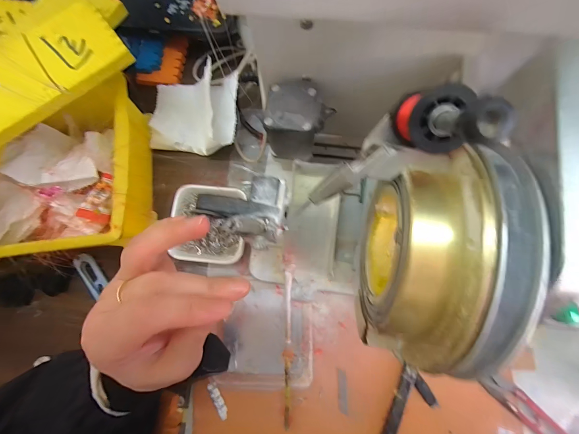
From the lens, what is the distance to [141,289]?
0.145m

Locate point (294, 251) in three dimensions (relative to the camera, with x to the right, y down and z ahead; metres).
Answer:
(0.005, 0.036, 0.275)

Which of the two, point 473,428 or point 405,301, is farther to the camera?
point 473,428

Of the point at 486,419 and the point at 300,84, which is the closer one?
the point at 300,84

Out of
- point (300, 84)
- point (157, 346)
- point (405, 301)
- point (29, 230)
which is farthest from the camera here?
point (29, 230)

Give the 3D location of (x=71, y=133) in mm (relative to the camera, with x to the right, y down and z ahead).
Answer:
(-270, -103, 323)

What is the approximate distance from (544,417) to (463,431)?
7.5 cm

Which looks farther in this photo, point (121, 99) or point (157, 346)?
point (121, 99)

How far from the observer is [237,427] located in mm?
262

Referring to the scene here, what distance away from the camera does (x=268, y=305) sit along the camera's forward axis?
11.19 inches

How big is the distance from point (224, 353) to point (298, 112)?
0.228 meters

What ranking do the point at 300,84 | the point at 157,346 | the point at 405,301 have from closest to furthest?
the point at 405,301, the point at 157,346, the point at 300,84

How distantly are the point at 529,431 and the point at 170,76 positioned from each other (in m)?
0.553

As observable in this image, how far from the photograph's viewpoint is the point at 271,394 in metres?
0.263

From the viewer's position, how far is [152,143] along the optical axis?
0.322 meters

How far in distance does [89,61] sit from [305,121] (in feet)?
0.682

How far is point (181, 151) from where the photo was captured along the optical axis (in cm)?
32.6

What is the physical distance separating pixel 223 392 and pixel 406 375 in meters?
0.186

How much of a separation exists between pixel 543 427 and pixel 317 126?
1.151ft

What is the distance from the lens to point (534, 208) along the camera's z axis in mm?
92

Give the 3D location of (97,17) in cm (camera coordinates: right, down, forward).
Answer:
(-17.9, -18.6, 24.4)

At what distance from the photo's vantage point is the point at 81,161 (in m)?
0.284

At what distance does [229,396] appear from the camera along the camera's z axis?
10.57 inches
